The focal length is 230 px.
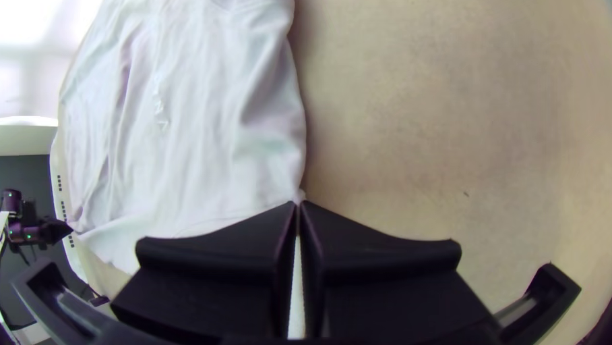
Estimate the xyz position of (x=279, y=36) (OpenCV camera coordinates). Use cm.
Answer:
(-1.4, -7.1, 10.7)

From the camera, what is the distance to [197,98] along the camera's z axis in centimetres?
15.1

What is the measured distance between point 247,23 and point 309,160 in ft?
0.306

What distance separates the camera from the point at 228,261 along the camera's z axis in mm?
38

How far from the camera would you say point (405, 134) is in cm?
10.9

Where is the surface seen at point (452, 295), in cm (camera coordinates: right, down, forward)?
(2.9, 2.5, 3.4)

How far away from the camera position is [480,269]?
0.100m

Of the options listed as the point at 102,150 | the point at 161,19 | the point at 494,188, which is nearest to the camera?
the point at 494,188

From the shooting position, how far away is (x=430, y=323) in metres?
0.030

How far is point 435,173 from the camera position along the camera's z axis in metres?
0.106

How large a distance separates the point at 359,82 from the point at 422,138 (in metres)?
0.044

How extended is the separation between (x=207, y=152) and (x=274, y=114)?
0.066 metres

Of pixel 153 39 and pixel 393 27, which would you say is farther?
pixel 153 39

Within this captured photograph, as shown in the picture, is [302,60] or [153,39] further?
[153,39]

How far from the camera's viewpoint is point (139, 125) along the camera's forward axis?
0.592 ft

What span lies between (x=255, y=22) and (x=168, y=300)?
0.140m

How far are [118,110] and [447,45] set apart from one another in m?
0.308

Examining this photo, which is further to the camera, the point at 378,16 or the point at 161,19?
the point at 161,19

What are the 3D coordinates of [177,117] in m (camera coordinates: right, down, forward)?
(-0.102, -0.041, 0.160)

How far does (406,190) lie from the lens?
0.112 m

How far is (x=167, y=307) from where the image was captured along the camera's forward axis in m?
0.031

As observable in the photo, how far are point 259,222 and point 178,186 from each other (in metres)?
0.129

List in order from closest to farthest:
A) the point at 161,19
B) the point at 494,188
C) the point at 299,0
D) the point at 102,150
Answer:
the point at 494,188 → the point at 299,0 → the point at 161,19 → the point at 102,150
